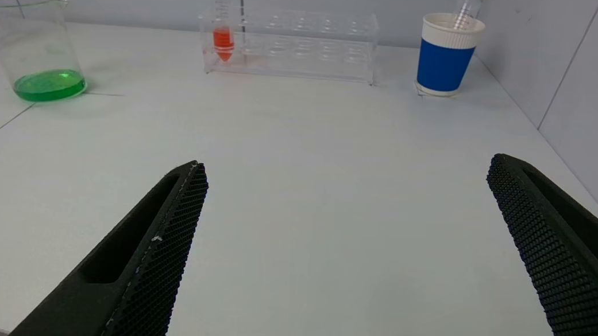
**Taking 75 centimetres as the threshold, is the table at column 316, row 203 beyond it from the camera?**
No.

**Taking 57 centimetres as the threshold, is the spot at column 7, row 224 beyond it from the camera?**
No.

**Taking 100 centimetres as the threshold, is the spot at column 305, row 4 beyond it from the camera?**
No.

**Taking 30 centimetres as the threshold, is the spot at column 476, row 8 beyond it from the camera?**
Yes.

